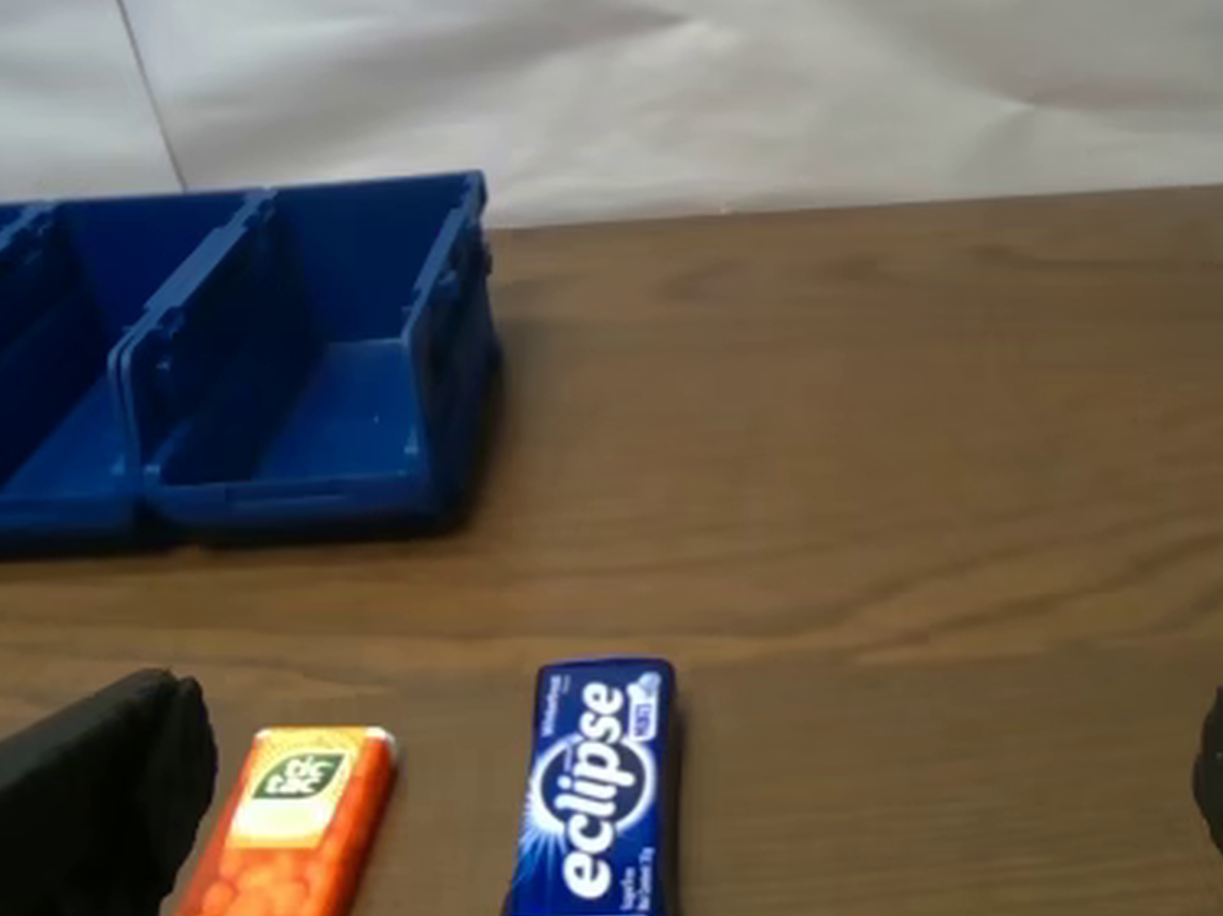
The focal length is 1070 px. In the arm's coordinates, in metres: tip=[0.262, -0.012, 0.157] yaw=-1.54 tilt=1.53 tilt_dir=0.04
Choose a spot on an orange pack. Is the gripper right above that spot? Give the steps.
Orange pack: pixel (275, 881)
Spot straight below the gripper: below the image
Gap right in the image ≈ -0.116 m
Gap up in the image ≈ 0.080 m
Image right, in the arm's axes = (cos(yaw), sin(yaw)) = (cos(-1.54), sin(-1.54)) = (0.031, -1.000)
Image up, in the arm's axes = (-sin(yaw), cos(yaw)) = (1.000, 0.031)
Move = gap right × image right + gap up × image up = -0.116 × (0.031, -1.000) + 0.080 × (1.000, 0.031) = (0.076, 0.118) m
New position = tip + move = (0.262, -0.012) + (0.076, 0.118) = (0.338, 0.106) m
Length of the move = √(0.076² + 0.118²) = 0.140 m
Lined up (within 0.02 m)? 0.140 ≥ 0.02, so no
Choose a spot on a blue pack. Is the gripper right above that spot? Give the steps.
Blue pack: pixel (595, 881)
Spot straight below the gripper: below the image
Gap right in the image ≈ -0.039 m
Gap up in the image ≈ 0.075 m
Image right, in the arm's axes = (cos(yaw), sin(yaw)) = (cos(-1.54), sin(-1.54)) = (0.031, -1.000)
Image up, in the arm's axes = (-sin(yaw), cos(yaw)) = (1.000, 0.031)
Move = gap right × image right + gap up × image up = -0.039 × (0.031, -1.000) + 0.075 × (1.000, 0.031) = (0.074, 0.041) m
New position = tip + move = (0.262, -0.012) + (0.074, 0.041) = (0.336, 0.029) m
Length of the move = √(0.074² + 0.041²) = 0.085 m
Lined up (within 0.02 m)? 0.085 ≥ 0.02, so no
